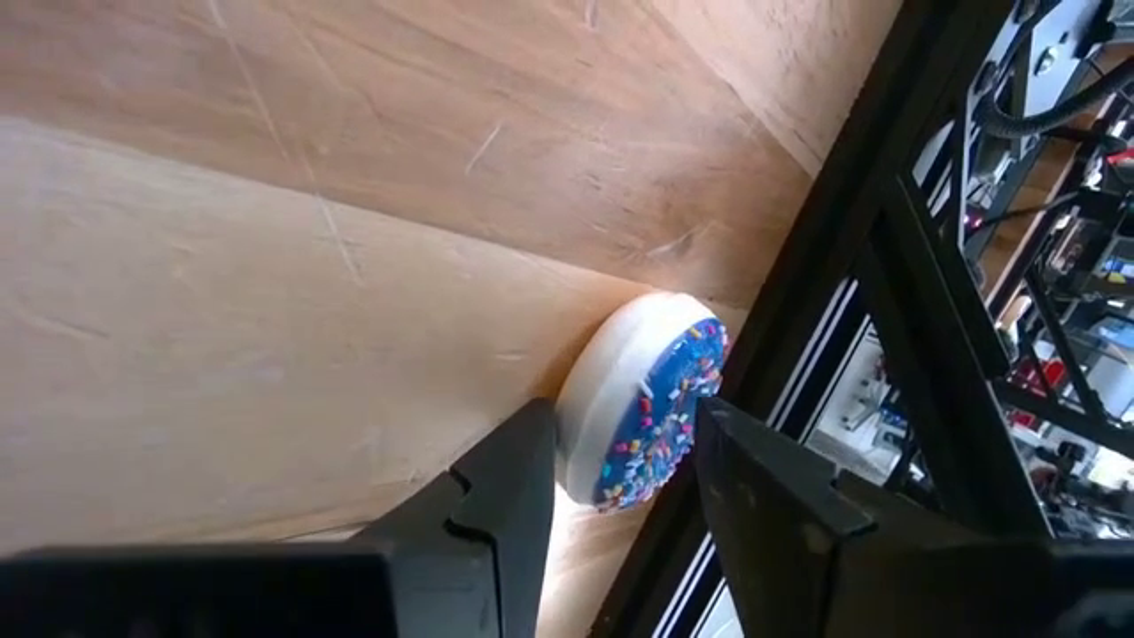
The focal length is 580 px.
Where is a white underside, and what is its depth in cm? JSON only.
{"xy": [583, 412], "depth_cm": 10.8}
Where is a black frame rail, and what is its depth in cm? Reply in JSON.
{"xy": [833, 357], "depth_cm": 18.4}
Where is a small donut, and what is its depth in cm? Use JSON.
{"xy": [642, 380], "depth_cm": 10.9}
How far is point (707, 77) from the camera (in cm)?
12.0
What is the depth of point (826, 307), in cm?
17.3
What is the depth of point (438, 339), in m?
0.096
